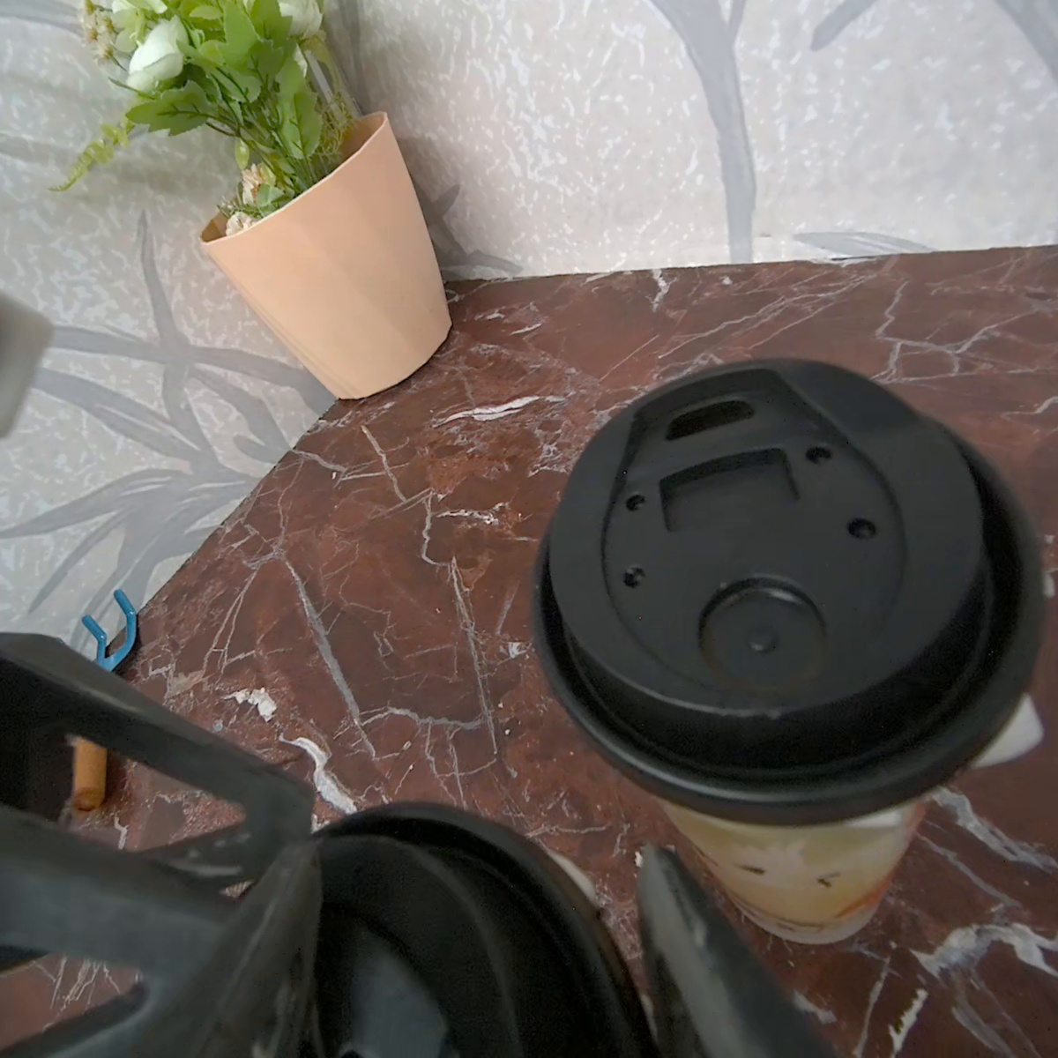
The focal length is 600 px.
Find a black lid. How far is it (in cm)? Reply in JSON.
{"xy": [790, 607], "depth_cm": 9.9}
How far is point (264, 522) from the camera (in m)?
0.556
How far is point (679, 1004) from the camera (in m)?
0.078
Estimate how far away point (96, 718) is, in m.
0.129
